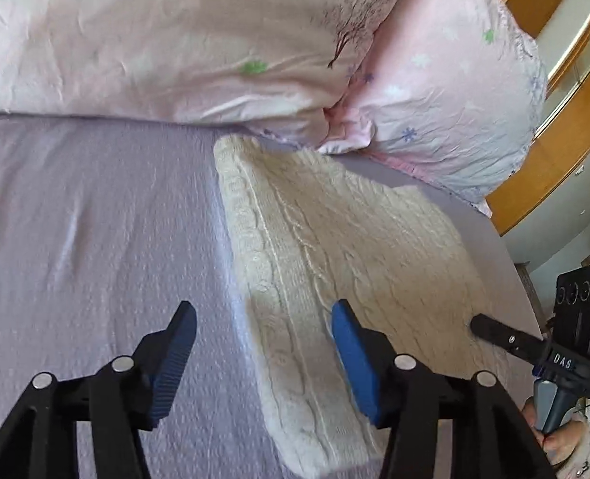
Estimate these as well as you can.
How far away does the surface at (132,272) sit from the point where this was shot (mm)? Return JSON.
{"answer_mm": 153}
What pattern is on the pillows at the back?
They have a light floral pattern with small flowers and sprigs.
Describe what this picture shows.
A folded cream knitted item lies on a purple-grey sheet in front of floral pillows, with black gripper parts in the foreground and part of a person's hand at the right edge.
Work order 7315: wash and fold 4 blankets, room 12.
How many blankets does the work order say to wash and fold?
4 blankets
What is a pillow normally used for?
Resting the head while sleeping
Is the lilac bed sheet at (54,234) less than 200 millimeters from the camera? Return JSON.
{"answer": true}
